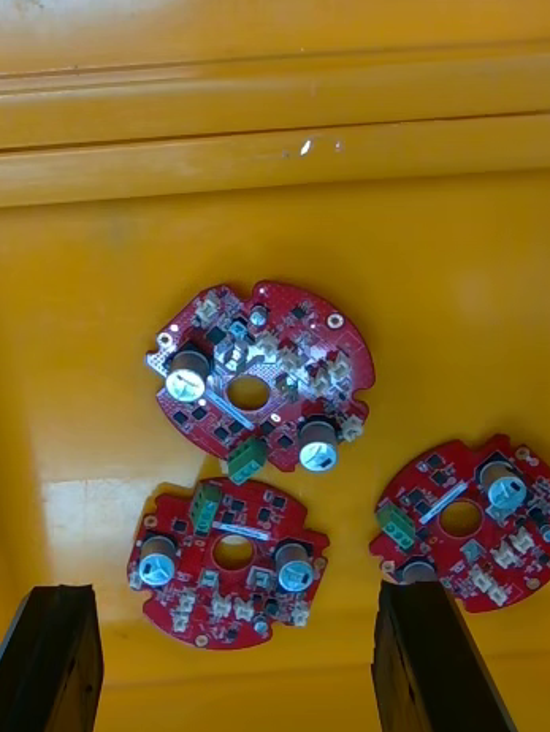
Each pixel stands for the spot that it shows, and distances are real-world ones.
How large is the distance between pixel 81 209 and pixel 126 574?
0.595ft

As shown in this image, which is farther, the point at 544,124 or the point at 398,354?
the point at 398,354

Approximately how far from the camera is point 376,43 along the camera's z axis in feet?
0.711

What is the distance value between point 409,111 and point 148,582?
0.737ft

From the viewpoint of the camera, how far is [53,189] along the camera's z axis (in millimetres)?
170

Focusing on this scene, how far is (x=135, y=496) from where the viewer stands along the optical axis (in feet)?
0.962

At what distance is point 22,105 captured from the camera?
0.160 metres

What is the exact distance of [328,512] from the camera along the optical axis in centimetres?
30.4

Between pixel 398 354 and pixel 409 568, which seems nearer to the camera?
pixel 398 354

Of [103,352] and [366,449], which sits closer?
[103,352]

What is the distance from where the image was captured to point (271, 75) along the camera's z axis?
16.4 centimetres

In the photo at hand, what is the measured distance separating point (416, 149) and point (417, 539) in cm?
19.6

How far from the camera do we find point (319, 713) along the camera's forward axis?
0.333 meters

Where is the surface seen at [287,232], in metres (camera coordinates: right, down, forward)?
(0.005, -0.053, 0.243)

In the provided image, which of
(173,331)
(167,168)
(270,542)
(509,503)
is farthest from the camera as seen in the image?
(270,542)

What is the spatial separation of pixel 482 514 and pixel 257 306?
0.488 feet

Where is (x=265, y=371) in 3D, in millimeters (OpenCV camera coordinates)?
(-4, 2, 260)

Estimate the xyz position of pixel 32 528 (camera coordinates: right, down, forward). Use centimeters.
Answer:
(-11.6, 7.7, 29.8)

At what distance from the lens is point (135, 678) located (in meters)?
0.345

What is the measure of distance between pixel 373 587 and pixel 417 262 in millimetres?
169

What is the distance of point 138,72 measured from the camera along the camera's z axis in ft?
0.701

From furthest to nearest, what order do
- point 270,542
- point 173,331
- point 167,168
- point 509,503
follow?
point 270,542, point 509,503, point 173,331, point 167,168

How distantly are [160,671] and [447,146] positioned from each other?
0.303 m
